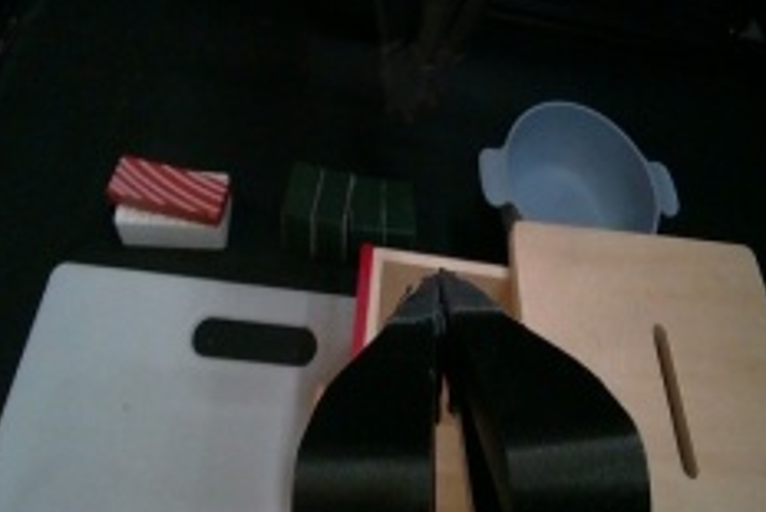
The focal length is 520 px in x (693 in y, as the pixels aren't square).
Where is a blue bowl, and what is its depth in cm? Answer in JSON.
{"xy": [579, 160], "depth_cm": 43.4}
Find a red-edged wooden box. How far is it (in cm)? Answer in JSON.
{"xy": [648, 348], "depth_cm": 26.3}
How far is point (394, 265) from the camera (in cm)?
27.9
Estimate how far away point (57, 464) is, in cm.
29.5
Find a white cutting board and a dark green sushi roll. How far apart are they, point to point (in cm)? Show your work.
White cutting board: pixel (176, 398), depth ≈ 32.3 cm
Dark green sushi roll: pixel (335, 206), depth ≈ 36.7 cm
Gap in the image plane ≈ 13.1 cm
Depth gap = 36.7 - 32.3 = 4.4 cm
Total distance = sqrt(gap in the image plane^2 + depth gap^2) = sqrt(13.1^2 + 4.4^2) = 13.8 cm
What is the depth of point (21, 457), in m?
0.294
